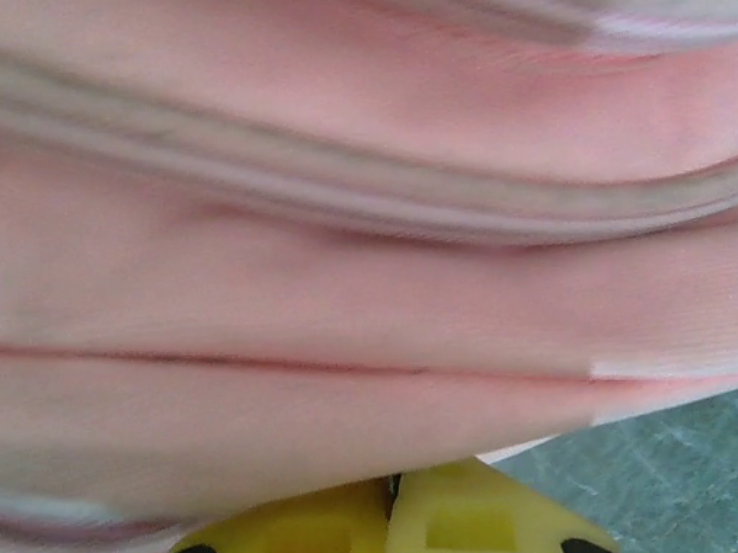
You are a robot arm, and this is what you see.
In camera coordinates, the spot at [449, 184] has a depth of 72 mm.
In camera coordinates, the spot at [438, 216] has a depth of 72 mm.
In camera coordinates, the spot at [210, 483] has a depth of 70 mm.
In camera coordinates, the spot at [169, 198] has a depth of 68 mm.
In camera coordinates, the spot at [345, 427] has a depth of 69 mm.
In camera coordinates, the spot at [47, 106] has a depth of 63 mm.
